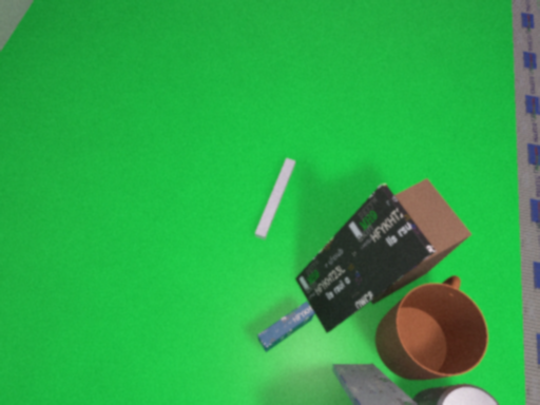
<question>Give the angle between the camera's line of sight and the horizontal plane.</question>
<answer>64°</answer>
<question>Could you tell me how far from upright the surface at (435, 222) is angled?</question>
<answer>90°</answer>
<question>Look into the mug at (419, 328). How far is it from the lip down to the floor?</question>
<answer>11.4 centimetres</answer>
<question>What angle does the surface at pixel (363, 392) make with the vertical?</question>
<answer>17°</answer>
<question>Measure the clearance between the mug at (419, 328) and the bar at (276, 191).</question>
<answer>19.9 centimetres</answer>
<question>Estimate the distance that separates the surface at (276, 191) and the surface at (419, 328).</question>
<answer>28.2 centimetres</answer>
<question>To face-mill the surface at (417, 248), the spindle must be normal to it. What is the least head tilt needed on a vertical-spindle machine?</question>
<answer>65°</answer>
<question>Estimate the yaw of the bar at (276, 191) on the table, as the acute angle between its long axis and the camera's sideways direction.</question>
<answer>70°</answer>
